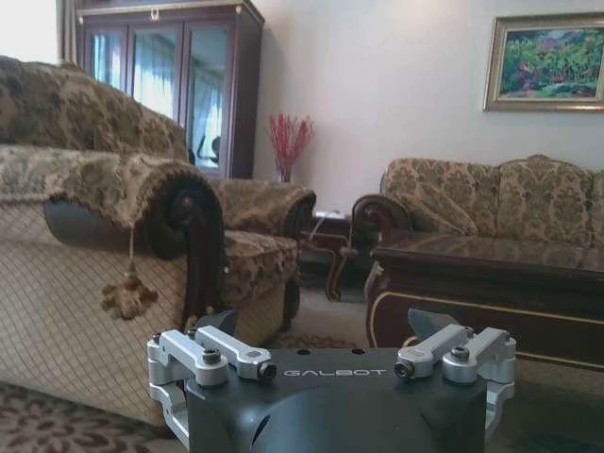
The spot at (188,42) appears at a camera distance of 2.86 m.
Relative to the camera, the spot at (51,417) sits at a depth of 0.94 m.
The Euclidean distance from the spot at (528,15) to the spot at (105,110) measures 2.80 m.
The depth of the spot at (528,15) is 2.57 m.
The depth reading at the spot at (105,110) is 1.34 m.
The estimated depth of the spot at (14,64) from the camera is 1.02 m.
